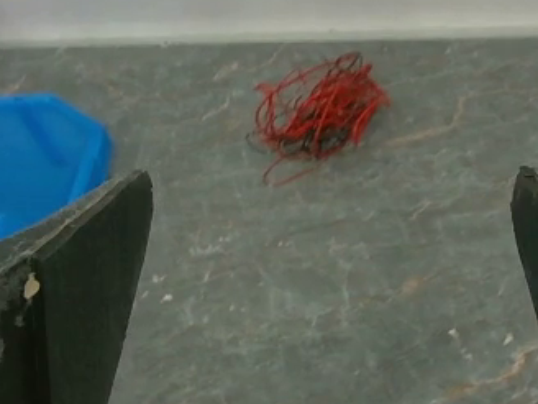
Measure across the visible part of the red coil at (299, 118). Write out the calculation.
Actual size ~ 15.2 cm
Endpoints: (255, 137), (377, 85)
Size in pixels = sqrt((377 - 255)**2 + (137 - 85)**2) = 133 px
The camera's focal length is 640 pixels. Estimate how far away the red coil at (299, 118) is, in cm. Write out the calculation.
Depth = focal length * actual size / size in pixels = 640 * 15.2 / 133 = 73.1 cm
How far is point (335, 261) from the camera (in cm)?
61.9
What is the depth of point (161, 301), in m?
0.61
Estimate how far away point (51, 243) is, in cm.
10.1
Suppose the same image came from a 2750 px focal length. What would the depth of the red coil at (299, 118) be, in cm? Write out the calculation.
Depth = focal length * actual size / size in pixels = 2750 * 15.2 / 133 = 314.3 cm
